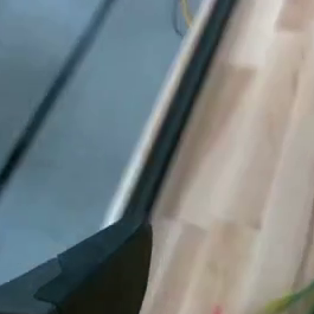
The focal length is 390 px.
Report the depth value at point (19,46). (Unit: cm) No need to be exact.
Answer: 199 cm.
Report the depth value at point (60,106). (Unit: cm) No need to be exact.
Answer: 171 cm.
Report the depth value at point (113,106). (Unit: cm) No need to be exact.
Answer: 161 cm.
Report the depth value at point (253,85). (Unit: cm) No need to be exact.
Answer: 37 cm.
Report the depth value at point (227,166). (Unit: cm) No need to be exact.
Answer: 34 cm.
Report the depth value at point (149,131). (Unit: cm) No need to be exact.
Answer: 37 cm.
